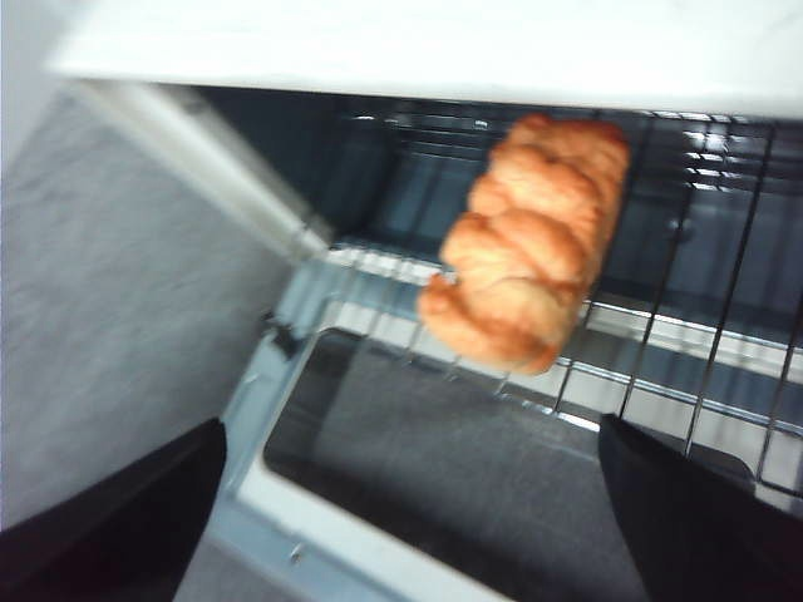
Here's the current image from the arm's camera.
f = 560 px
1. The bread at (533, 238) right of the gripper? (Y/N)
Y
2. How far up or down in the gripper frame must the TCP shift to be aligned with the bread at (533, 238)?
0.8 inches up
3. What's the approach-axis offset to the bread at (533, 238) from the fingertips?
about 3.5 inches
